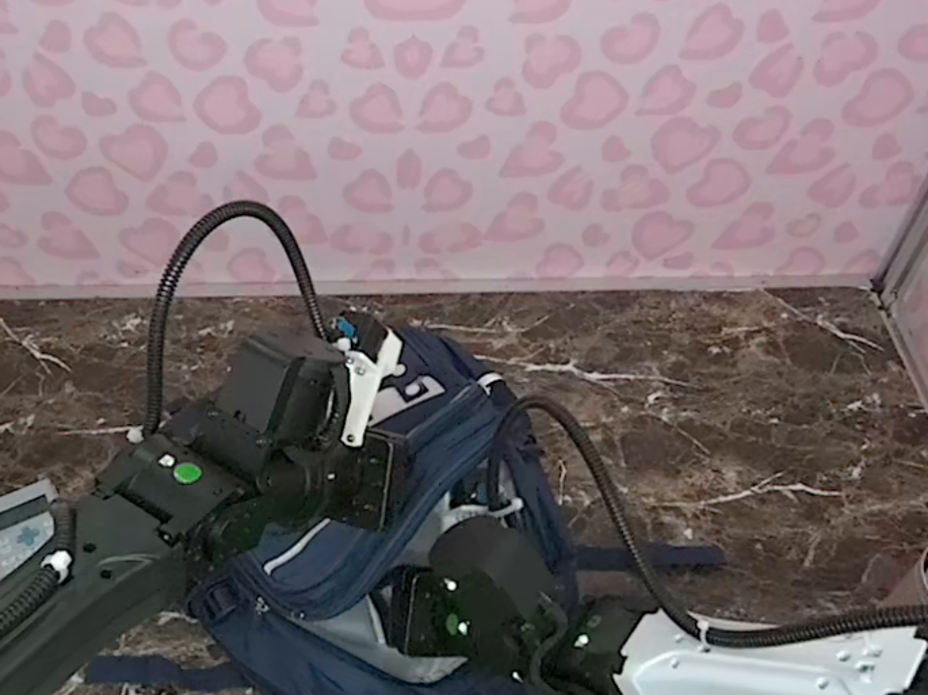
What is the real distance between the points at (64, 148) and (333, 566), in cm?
60.0
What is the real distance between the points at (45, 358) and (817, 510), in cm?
85.5
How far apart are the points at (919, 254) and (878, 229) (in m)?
0.054
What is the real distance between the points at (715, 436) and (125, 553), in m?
0.761
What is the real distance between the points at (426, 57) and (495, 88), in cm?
8.3
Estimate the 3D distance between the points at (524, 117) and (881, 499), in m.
0.542
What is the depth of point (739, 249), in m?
1.232
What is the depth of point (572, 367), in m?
1.156
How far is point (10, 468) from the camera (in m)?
1.072
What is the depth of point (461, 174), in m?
1.147
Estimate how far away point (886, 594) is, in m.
0.959
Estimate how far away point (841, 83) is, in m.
1.065
